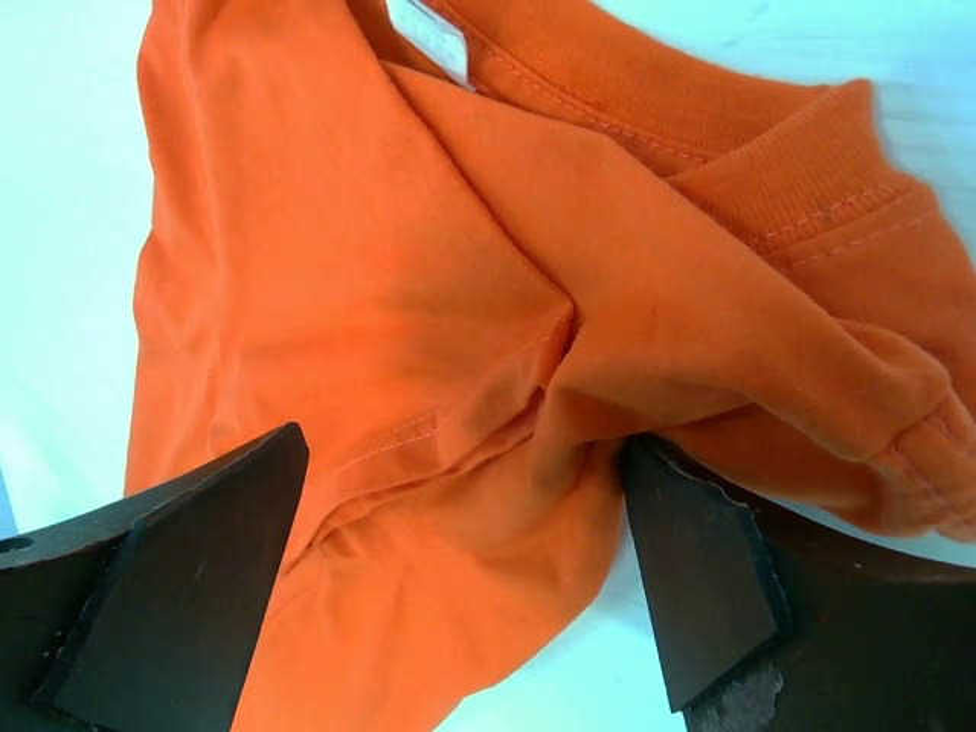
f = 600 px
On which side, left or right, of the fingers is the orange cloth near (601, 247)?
The answer is right.
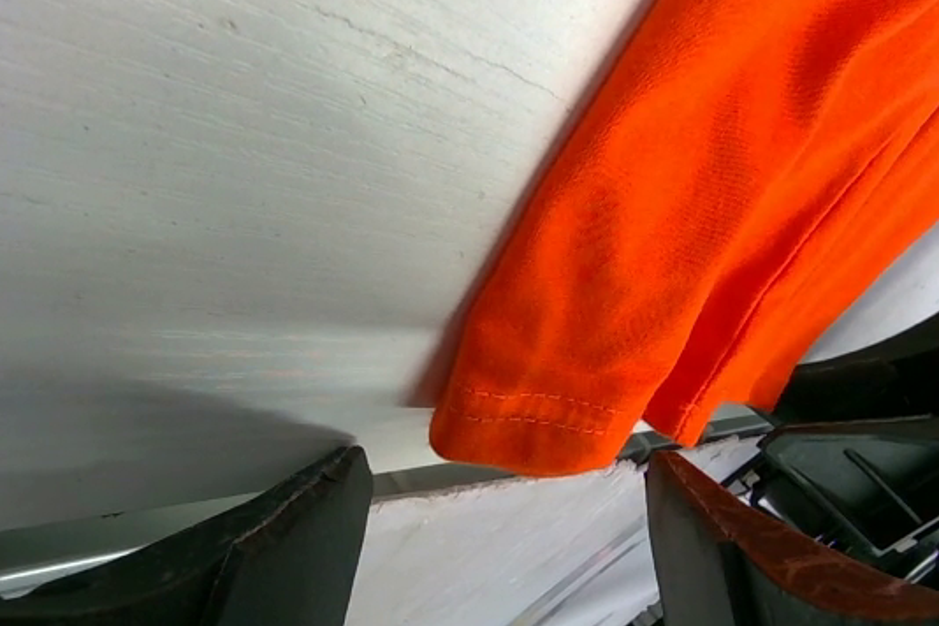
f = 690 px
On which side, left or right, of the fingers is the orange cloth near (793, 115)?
The answer is right.
